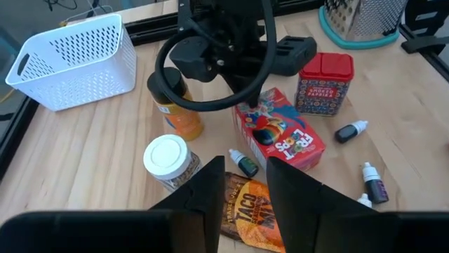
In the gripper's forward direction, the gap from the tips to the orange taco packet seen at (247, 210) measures 13 centimeters.
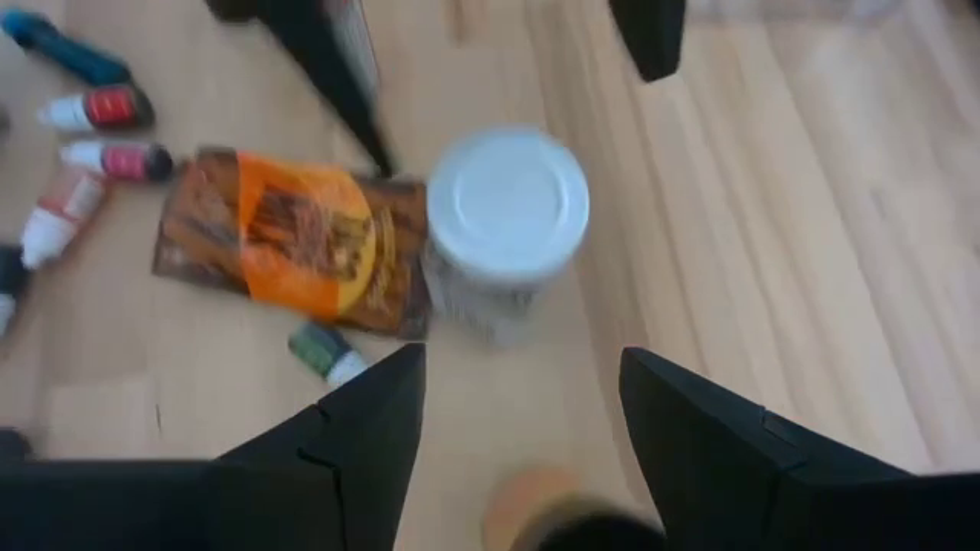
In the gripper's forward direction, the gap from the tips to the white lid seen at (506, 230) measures 3 centimeters.
